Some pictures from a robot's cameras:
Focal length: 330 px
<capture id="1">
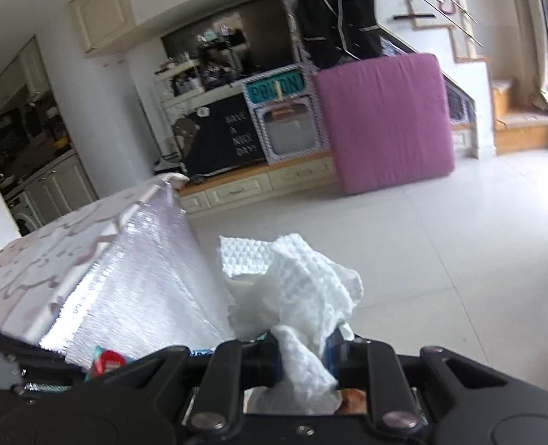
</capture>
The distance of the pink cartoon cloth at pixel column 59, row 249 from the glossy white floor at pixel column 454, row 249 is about 1.4 m.
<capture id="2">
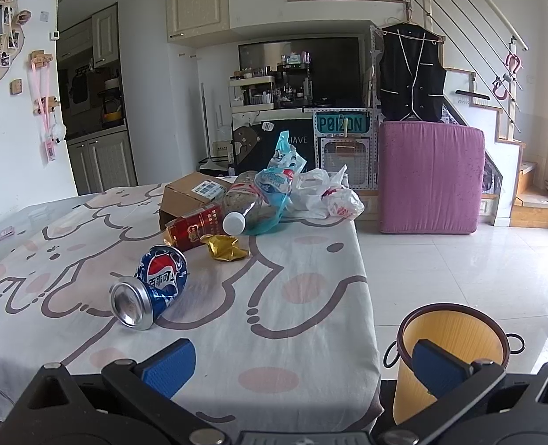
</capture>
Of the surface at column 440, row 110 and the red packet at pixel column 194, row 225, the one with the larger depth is the surface at column 440, row 110.
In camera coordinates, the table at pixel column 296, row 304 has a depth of 0.3 m.
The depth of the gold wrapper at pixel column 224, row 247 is 0.5 m.
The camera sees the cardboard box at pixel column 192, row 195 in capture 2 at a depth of 0.5 m.
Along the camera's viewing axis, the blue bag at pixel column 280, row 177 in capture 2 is 0.5 m out.
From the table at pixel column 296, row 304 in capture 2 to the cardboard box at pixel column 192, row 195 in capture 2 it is 0.3 m.
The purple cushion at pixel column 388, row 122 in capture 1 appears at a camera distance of 1.7 m.
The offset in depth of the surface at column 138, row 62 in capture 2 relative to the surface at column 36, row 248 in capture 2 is 1.6 m.
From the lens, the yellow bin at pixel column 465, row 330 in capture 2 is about 0.6 m away.
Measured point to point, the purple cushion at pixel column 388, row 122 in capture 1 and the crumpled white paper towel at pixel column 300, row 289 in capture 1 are 1.8 m apart.
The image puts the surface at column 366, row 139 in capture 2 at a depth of 2.2 m.
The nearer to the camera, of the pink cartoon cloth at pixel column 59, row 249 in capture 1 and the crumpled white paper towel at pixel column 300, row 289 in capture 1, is the crumpled white paper towel.
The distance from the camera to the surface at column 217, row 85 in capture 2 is 2.6 m.
